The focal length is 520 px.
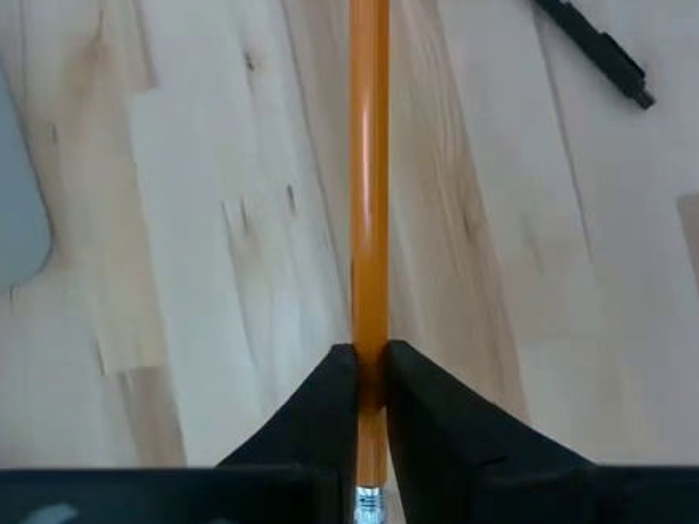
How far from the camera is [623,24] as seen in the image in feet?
0.851

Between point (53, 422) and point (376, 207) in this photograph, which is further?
point (53, 422)

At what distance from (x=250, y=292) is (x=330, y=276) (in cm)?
4.2

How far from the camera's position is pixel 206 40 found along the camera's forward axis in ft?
0.910

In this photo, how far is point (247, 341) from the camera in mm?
264

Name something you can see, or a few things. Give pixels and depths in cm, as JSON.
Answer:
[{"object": "orange pencil", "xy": [367, 174], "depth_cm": 10.1}]

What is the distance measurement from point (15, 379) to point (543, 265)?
0.288 metres

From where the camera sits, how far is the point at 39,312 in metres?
0.276

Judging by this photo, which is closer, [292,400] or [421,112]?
[292,400]

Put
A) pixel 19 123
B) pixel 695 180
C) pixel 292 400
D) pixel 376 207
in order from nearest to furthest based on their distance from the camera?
1. pixel 292 400
2. pixel 376 207
3. pixel 695 180
4. pixel 19 123

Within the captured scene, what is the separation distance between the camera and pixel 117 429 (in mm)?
267

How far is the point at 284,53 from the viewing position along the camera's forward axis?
0.896ft

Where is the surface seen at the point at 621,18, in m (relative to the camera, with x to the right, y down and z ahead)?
(0.132, -0.118, 0.260)

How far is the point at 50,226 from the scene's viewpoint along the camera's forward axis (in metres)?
0.278

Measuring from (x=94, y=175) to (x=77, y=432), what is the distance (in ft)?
0.462

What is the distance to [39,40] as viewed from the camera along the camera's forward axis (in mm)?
286

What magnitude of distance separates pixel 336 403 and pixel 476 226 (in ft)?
0.648

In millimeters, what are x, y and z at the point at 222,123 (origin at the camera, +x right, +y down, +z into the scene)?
(-68, -74, 274)
